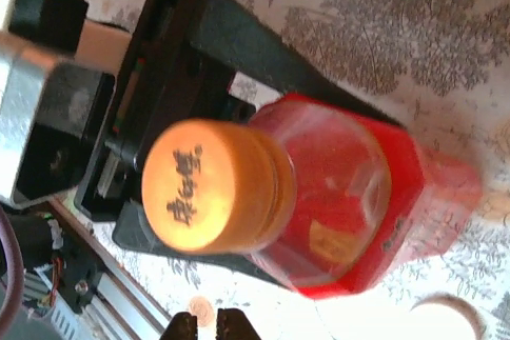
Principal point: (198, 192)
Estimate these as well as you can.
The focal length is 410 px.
in camera coordinates (x forward, y left, z up), what is the position of the bottle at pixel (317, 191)? use centimetres. (10.9, -3.1, 0.0)
